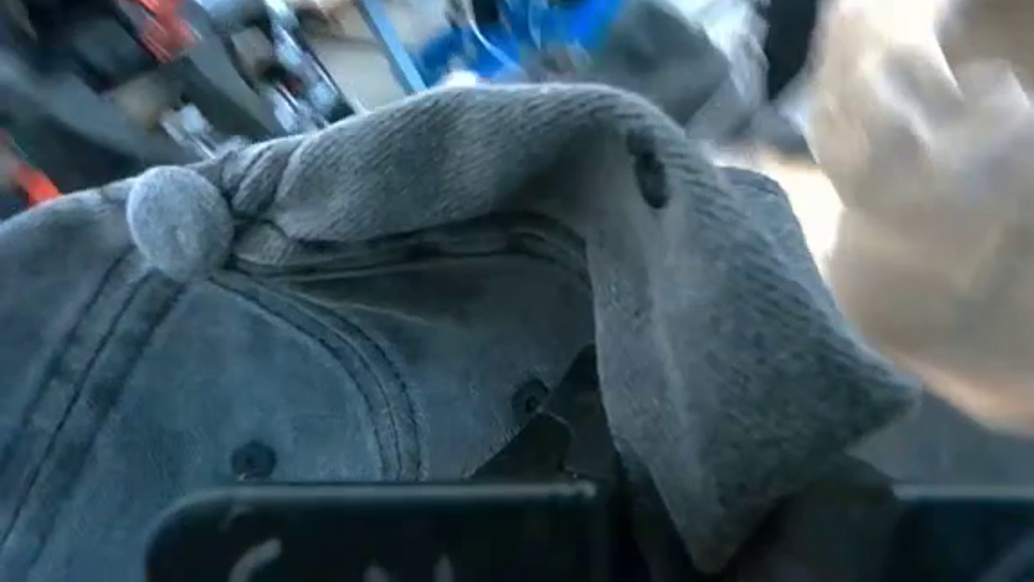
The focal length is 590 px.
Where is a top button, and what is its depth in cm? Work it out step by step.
Location: (177, 218)
Edges: (153, 169), (204, 273)
Span in pixels = sqrt((204 - 153)^2 + (273 - 169)^2) = 116 px
Real span: about 2.0 cm
Distance = focal length * real span / span in pixels = 590 * 2.0 / 116 = 10.2 cm
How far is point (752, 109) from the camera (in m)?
0.447
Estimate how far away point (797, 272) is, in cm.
6.4
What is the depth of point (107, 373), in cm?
11.7
